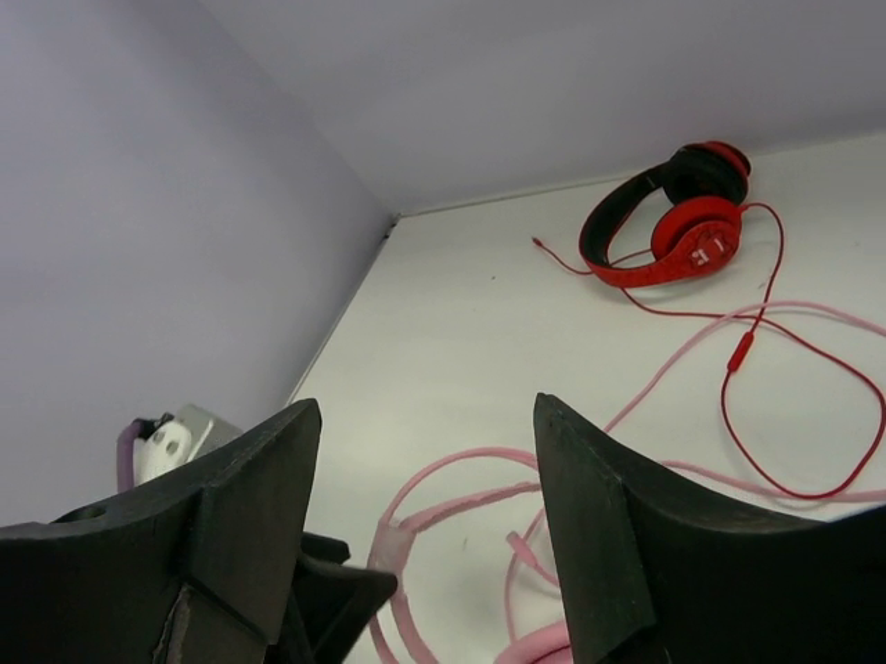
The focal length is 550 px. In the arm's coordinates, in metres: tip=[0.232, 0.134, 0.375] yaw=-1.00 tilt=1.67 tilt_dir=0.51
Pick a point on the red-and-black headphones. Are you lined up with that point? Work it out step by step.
Red-and-black headphones: pixel (697, 238)
Where the gripper would land if lowered vertically: below the image
Error right in the image ~ 0.106 m
Error up in the image ~ 0.341 m
Image right, in the arm's axes = (cos(yaw), sin(yaw)) = (cos(-1.00), sin(-1.00)) = (0.540, -0.841)
Image up, in the arm's axes = (-sin(yaw), cos(yaw)) = (0.841, 0.540)
Move = error right * image right + error up * image up = 0.106 * (0.540, -0.841) + 0.341 * (0.841, 0.540) = (0.344, 0.095) m
New position = tip + move = (0.232, 0.134) + (0.344, 0.095) = (0.576, 0.229) m
Distance to move = sqrt(0.344**2 + 0.095**2) = 0.357 m
Lined up (within 0.02 m)? 0.357 >= 0.02, so no
